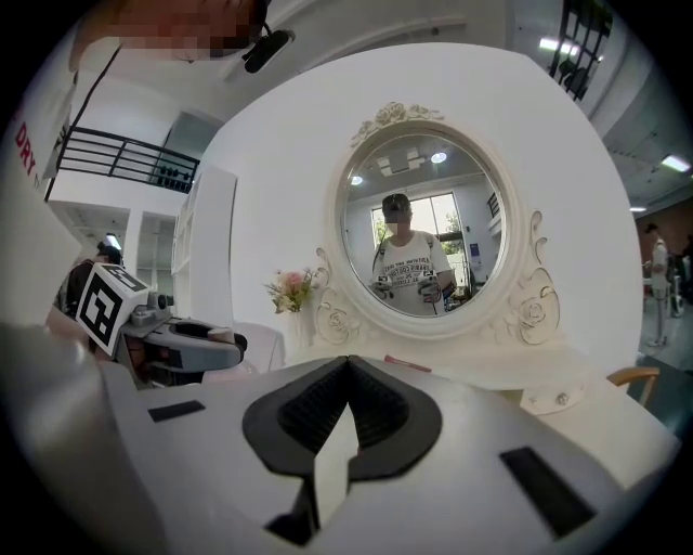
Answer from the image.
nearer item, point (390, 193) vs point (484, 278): point (484, 278)
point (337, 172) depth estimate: 48.2 centimetres
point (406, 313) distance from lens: 41.4 centimetres
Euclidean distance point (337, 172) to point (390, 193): 18.8 centimetres
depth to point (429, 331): 35.6 centimetres
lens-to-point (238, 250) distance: 84.9 centimetres
